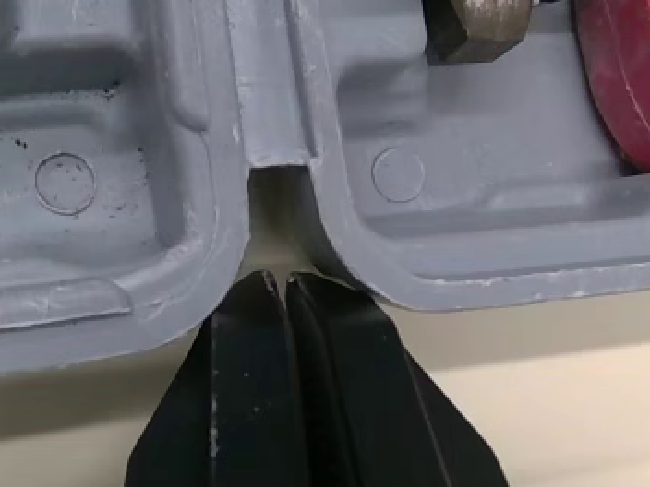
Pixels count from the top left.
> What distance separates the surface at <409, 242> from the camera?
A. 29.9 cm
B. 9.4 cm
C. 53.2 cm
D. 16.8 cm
B. 9.4 cm
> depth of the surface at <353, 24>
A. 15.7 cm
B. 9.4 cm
B. 9.4 cm
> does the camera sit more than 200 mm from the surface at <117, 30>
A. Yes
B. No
B. No
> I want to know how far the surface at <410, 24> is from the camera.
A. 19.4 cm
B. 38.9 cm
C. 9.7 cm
C. 9.7 cm
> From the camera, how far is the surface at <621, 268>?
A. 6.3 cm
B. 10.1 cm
B. 10.1 cm
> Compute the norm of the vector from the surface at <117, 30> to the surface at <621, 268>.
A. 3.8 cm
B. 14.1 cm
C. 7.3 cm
C. 7.3 cm
